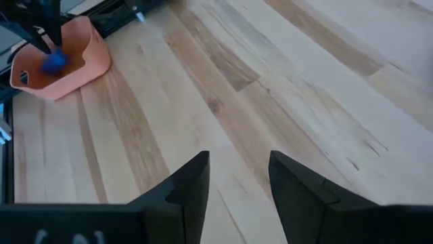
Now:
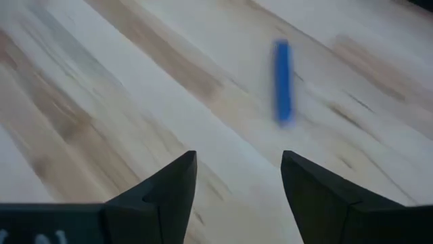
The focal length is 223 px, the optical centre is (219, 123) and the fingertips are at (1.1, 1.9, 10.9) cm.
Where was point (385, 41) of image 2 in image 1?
out of view
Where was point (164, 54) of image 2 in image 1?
[327, 39]
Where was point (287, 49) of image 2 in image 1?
out of view
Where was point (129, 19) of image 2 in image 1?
[295, 11]
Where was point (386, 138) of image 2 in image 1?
out of view
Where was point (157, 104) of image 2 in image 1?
[319, 75]
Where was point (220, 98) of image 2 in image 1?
[382, 77]
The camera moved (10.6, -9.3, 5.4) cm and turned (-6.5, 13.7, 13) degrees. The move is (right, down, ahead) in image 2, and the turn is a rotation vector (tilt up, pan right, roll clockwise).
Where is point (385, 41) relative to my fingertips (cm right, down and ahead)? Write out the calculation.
In image 1: out of view, so can't triangulate
Depth ≈ 22.6 cm
Right of the camera ≈ 17.1 cm
Down from the camera ≈ -8.5 cm
Offset = (right, down, depth) - fingertips = (17.1, -8.5, 22.6) - (1.1, 1.9, 10.9) = (16.0, -10.4, 11.7) cm
Would the fingertips close on that exact spot? no
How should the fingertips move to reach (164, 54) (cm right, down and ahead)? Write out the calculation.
In image 1: (327, 39)
Lens distortion: small
Corrected for the turn = (327, 39) rotated by (6.5, -13.7, -13) degrees = (248, 0)
Shift in x = 248 - 164 = 84 px
Pixels from centre = 248 - 219 = 29 px
Depth = (focal length · move right - pixels from centre · move ahead) / shift = (223 · 10.6 - 29 · 5.4) / 84 = (2363.8 - 156.6) / 84 = 2207.2 / 84 = 26.3 cm
Right of the camera = (x - centre x) · depth / focal length = (164 - 219) · 26.3 / 223 = -6.5 cm
Down from the camera = (y - centre y) · depth / focal length = (54 - 123) · 26.3 / 223 = -8.1 cm
Offset = (right, down, depth) - fingertips = (-6.5, -8.1, 26.3) - (1.1, 1.9, 10.9) = (-7.6, -10.0, 15.4) cm
Would the fingertips close on that exact spot? no
